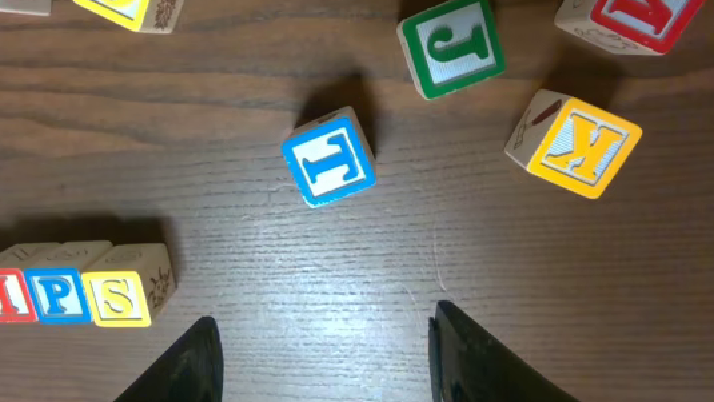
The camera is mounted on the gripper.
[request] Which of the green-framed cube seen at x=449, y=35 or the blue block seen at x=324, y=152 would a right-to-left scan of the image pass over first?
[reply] the green-framed cube
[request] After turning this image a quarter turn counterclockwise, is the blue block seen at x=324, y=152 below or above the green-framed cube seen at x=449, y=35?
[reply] below
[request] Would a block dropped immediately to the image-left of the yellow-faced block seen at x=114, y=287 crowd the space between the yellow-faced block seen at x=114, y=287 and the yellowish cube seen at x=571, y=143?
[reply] no
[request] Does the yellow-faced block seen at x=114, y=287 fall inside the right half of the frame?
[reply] no
